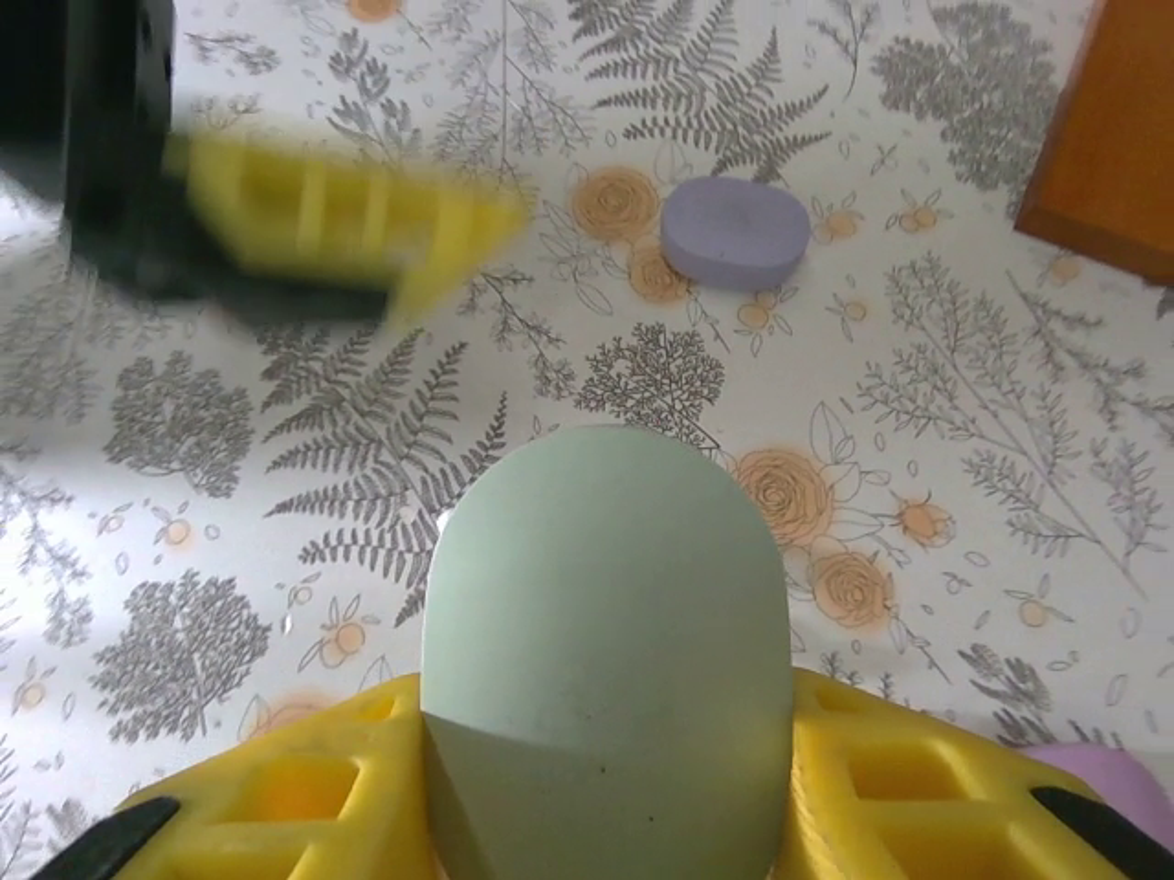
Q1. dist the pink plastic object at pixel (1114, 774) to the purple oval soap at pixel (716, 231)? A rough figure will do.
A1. Around 22 cm, point to point.

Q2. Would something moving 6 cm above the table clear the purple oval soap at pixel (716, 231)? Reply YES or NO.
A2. YES

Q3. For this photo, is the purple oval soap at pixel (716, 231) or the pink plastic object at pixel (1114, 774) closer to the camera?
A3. It's the pink plastic object.

